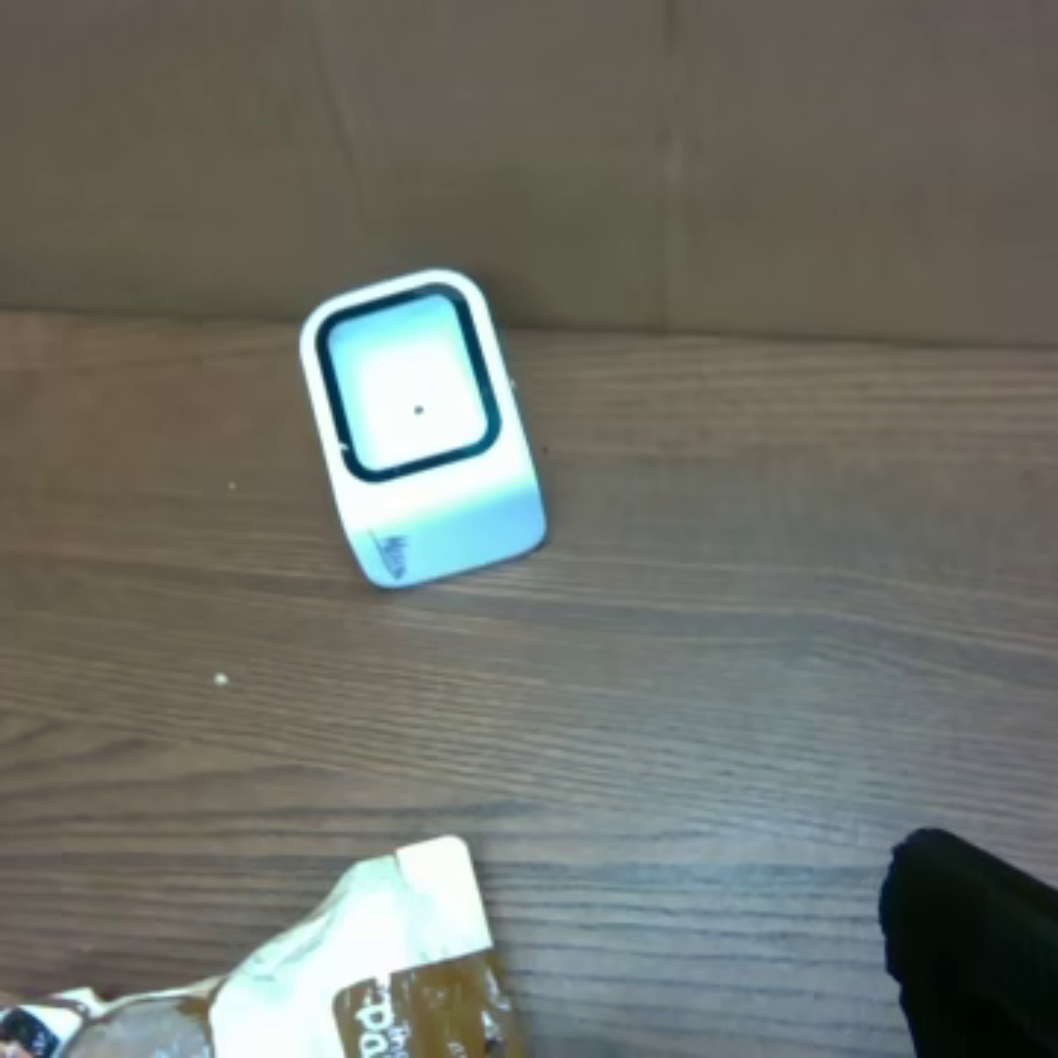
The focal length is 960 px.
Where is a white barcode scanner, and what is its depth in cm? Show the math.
Pixel: (401, 354)
Opposite edges: (379, 282), (458, 571)
Apparent size = √((458 − 379)² + (571 − 282)²) = 300 px
Real size ≈ 14.0 cm
Distance = focal length × real size ÷ apparent size = 960 × 14.0 ÷ 300 = 44.8 cm
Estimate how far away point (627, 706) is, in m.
0.42
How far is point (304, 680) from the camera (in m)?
0.46
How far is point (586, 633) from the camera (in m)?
0.44
